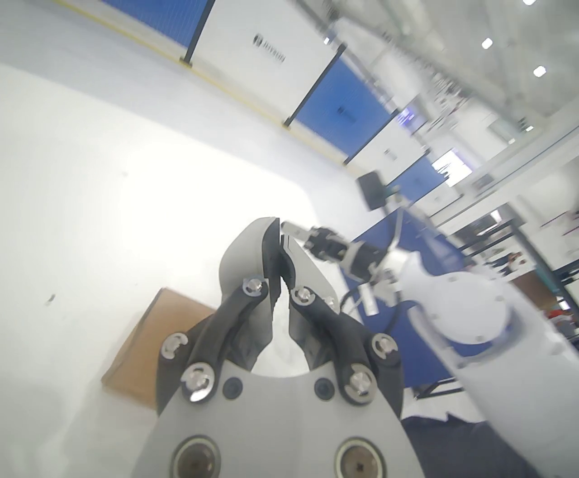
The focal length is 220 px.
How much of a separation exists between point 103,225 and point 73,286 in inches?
3.42

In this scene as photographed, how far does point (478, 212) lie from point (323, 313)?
22.140ft

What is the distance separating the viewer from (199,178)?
1.438ft

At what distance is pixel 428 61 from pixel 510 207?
3794 millimetres

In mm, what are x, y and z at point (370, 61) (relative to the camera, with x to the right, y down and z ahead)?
(1916, -3821, 4462)

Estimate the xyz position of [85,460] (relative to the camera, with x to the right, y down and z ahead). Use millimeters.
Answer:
(-160, 180, 152)

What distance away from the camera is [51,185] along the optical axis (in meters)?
0.25

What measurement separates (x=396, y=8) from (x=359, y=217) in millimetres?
4434

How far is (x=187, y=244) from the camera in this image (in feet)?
1.09

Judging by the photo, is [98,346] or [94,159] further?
[94,159]

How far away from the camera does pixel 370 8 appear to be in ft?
12.67

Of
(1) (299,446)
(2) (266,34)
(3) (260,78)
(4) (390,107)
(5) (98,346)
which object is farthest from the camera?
(4) (390,107)

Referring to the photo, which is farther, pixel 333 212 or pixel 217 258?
pixel 333 212

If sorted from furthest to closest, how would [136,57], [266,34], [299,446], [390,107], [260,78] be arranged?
[390,107] → [260,78] → [266,34] → [136,57] → [299,446]

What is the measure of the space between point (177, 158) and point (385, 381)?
0.48 meters

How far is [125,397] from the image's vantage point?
193 mm

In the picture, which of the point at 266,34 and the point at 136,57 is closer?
the point at 136,57

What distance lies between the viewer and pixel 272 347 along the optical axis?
320 millimetres

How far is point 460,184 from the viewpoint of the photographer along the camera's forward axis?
5156 mm

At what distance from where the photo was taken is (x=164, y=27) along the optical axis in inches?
80.82

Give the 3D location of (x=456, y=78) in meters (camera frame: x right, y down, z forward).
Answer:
(4.030, -3.682, 4.598)

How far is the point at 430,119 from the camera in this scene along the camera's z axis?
18.054ft

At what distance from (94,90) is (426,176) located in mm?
5295
